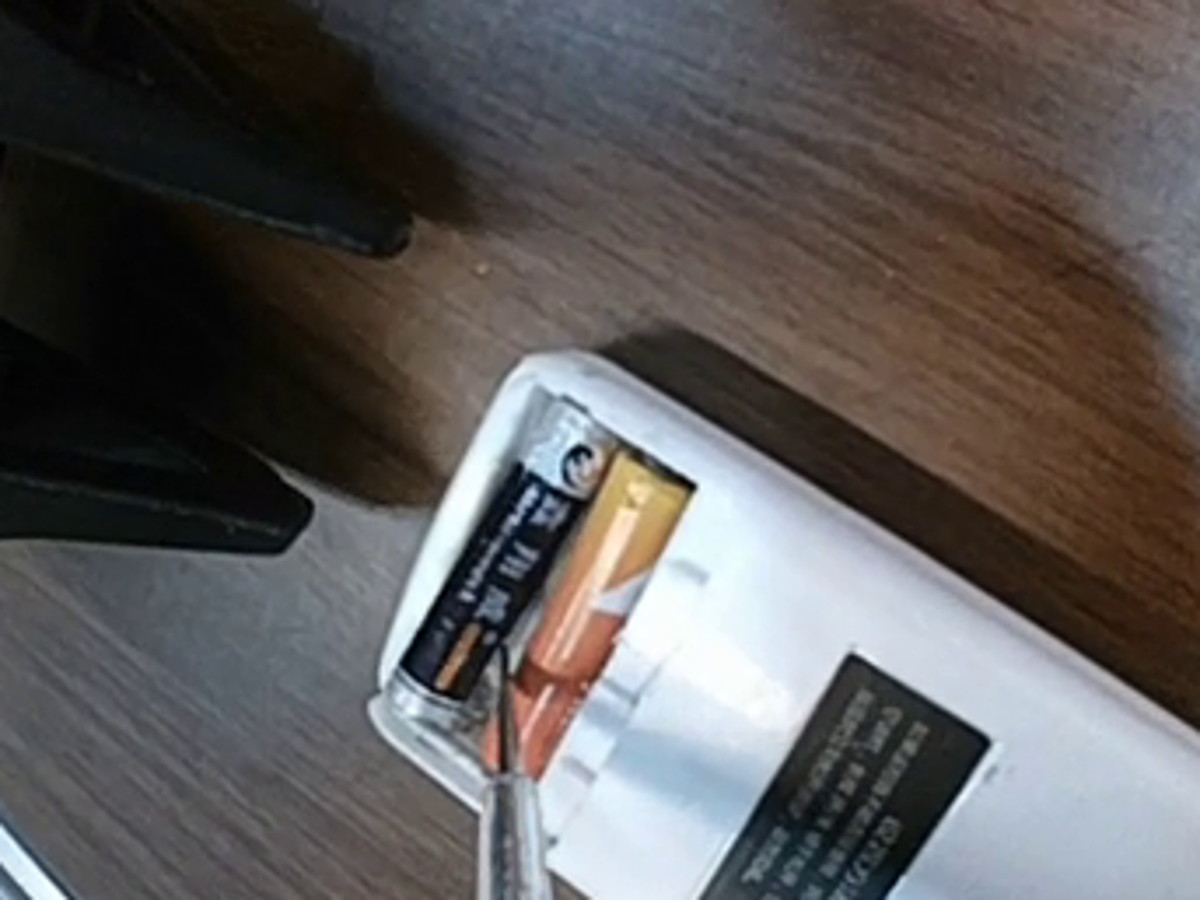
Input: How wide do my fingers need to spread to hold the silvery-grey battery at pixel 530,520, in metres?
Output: 0.010 metres
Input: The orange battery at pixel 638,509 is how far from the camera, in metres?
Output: 0.126 metres
